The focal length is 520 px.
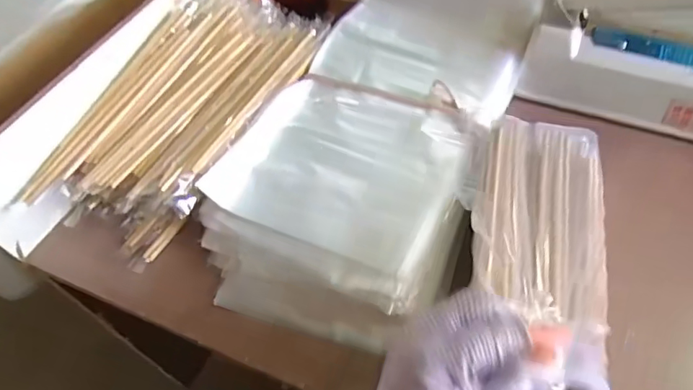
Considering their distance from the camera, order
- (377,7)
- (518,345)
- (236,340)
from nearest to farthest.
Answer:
(518,345), (236,340), (377,7)

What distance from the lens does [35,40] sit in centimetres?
54.0

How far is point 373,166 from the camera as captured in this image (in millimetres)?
499

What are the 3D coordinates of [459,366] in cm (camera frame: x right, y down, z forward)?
(5.8, 8.8, 25.4)

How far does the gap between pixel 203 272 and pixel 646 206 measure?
454 mm

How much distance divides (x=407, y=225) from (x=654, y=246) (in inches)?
10.68

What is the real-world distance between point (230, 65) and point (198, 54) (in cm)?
3.6

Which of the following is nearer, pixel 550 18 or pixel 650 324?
pixel 650 324

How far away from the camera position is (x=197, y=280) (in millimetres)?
493

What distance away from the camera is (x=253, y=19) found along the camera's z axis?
2.080 feet

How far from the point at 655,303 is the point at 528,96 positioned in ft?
0.847

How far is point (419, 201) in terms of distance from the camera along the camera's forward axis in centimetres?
46.2

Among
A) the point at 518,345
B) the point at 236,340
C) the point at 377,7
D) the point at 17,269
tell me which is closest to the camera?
the point at 518,345

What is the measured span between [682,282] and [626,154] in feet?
0.480

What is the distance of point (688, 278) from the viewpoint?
0.490 m

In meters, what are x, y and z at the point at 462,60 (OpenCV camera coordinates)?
(0.132, -0.149, 0.590)

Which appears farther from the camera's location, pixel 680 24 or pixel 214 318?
pixel 680 24

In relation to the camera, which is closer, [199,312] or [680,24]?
[199,312]

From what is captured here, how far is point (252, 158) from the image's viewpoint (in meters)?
0.514

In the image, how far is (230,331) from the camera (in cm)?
46.3

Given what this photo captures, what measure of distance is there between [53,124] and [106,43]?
0.098m

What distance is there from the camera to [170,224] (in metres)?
0.540

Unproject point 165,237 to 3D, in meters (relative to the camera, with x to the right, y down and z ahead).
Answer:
(-0.178, 0.044, 0.533)
